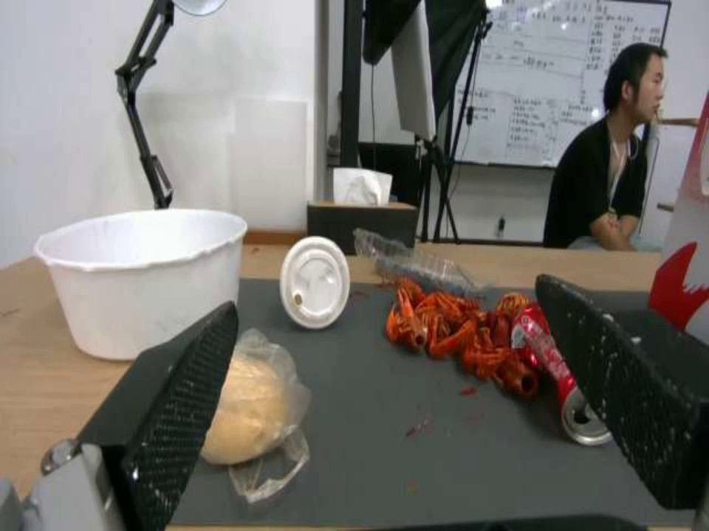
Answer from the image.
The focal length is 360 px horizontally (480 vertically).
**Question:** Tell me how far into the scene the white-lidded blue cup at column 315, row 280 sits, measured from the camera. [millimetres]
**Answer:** Approx. 454 mm

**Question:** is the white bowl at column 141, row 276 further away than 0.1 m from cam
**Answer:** Yes

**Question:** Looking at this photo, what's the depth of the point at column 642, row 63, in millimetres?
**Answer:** Approx. 1574 mm

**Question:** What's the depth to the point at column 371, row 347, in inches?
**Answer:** Approx. 17 in

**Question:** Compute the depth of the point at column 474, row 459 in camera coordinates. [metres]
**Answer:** Approx. 0.30 m

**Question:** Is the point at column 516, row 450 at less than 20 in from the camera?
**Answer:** Yes

